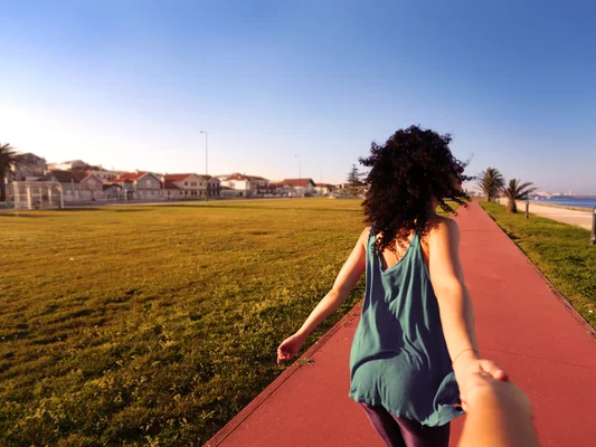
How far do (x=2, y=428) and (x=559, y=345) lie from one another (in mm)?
5530

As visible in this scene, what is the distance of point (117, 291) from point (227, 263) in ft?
9.81

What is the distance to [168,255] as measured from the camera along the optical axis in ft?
34.3

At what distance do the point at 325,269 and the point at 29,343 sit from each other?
18.0 ft

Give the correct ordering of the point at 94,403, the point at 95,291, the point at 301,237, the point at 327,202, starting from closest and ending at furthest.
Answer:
the point at 94,403
the point at 95,291
the point at 301,237
the point at 327,202

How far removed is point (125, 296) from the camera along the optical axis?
654cm

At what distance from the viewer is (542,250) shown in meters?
10.1

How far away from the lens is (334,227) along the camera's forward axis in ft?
61.0

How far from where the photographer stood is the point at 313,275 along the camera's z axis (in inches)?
305

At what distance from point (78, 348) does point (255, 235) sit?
420 inches

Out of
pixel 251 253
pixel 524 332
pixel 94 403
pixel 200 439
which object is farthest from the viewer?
pixel 251 253

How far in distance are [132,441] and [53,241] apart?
12.9m

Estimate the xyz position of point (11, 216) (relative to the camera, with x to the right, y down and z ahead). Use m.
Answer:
(-19.95, -0.50, 24.98)

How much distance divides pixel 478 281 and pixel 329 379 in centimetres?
457

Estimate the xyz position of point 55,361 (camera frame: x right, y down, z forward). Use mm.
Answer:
(-2794, 1593, 4113)

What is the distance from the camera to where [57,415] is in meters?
3.07

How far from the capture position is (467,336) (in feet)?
3.44

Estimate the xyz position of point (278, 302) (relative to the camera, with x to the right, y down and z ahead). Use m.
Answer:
(-0.31, 1.33, 5.88)

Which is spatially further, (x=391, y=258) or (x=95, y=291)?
(x=95, y=291)

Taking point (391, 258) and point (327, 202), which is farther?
point (327, 202)

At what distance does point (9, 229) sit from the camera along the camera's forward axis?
55.7ft

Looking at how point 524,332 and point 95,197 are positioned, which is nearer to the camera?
point 524,332

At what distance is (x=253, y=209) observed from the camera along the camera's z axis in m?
34.7
